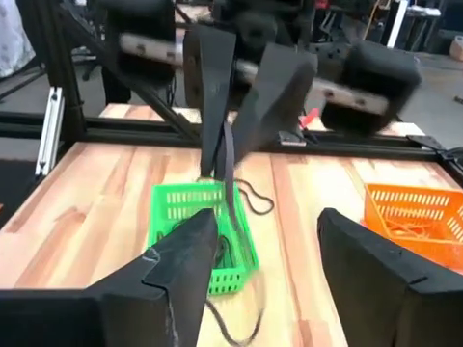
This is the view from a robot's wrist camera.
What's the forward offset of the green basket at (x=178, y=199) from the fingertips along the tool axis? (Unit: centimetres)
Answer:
Along the gripper's pointing direction, the green basket lies ahead of the fingertips by 29.4 cm.
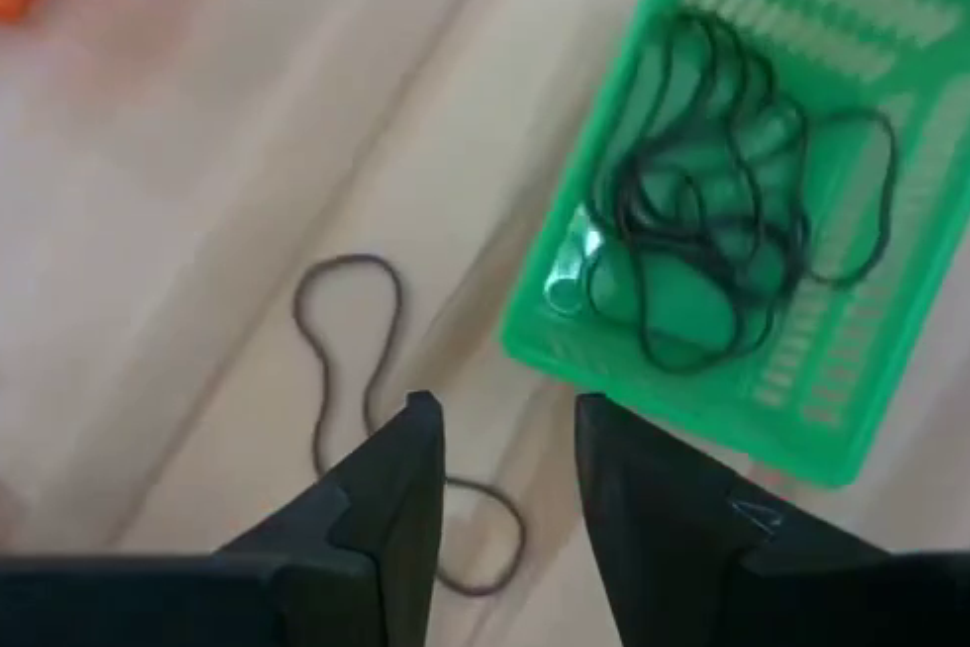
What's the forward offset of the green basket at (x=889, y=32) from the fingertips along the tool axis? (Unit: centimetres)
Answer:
Along the gripper's pointing direction, the green basket lies ahead of the fingertips by 12.6 cm.
